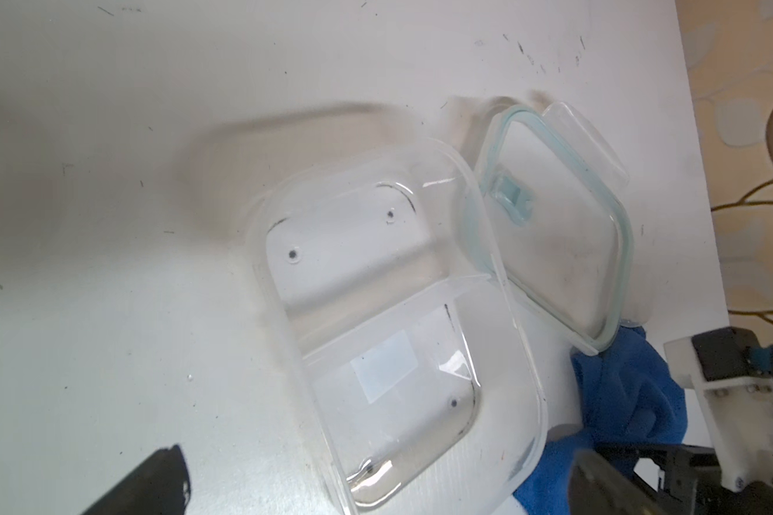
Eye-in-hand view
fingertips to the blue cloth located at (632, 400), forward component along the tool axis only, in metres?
~0.188 m.
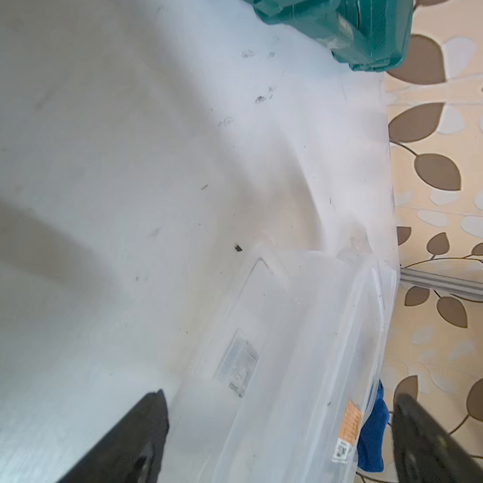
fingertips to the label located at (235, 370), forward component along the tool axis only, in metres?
~0.083 m.
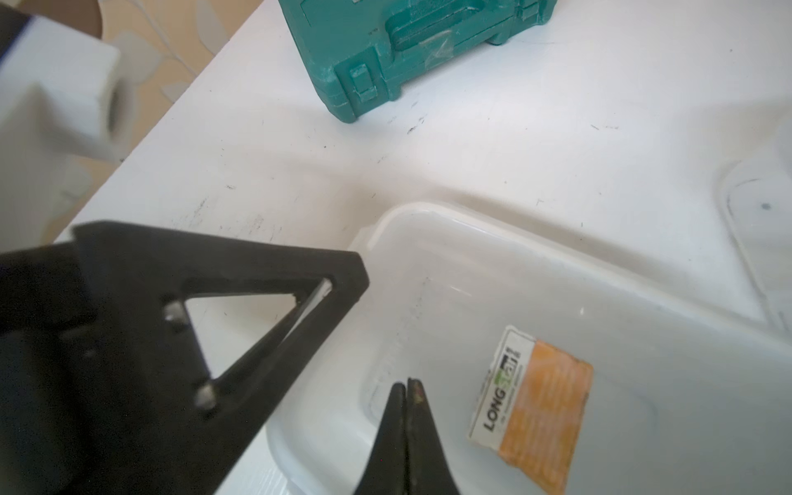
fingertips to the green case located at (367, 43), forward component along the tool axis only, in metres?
~0.215 m.
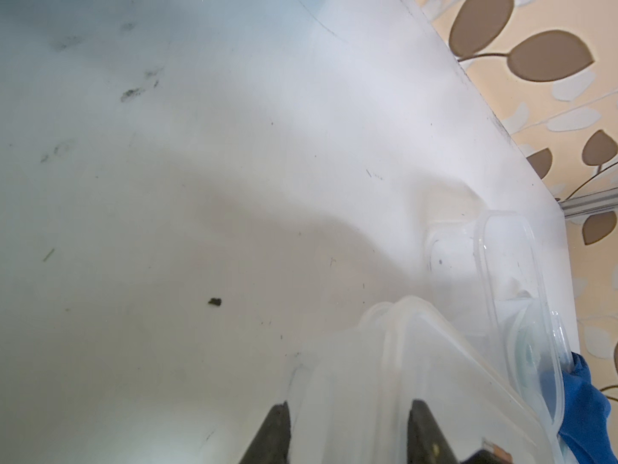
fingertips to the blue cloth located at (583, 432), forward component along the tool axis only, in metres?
~0.174 m.
